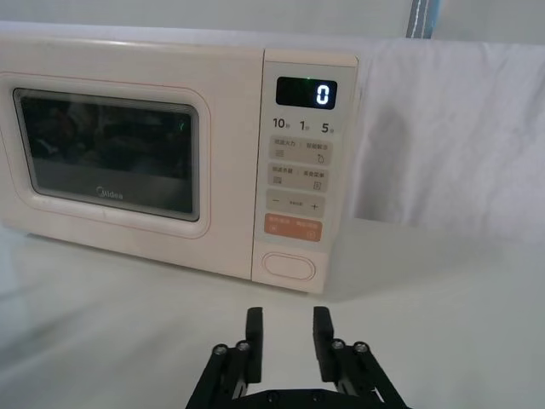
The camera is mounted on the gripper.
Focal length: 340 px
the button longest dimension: 5.7 centimeters
